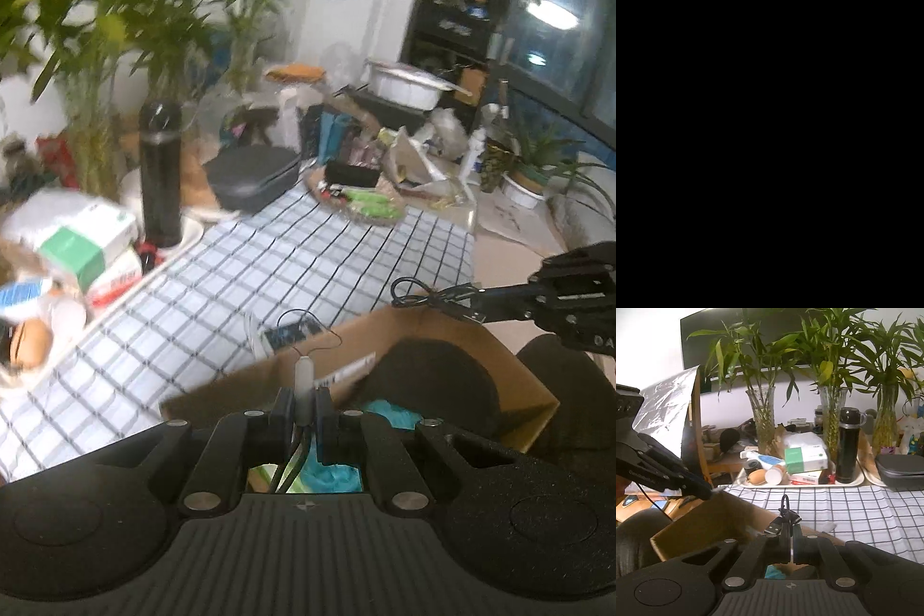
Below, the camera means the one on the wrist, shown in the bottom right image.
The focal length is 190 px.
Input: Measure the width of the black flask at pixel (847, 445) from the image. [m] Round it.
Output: Maybe 0.06 m.
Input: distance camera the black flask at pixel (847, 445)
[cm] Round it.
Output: I'd say 54 cm.
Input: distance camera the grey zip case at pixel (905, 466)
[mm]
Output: I'd say 522 mm.
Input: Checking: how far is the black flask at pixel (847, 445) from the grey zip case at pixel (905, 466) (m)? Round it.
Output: I'd say 0.21 m.
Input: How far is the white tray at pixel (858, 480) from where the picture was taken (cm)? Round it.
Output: Maybe 61 cm.
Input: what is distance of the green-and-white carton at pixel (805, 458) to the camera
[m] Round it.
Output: The green-and-white carton at pixel (805, 458) sits about 0.59 m away.
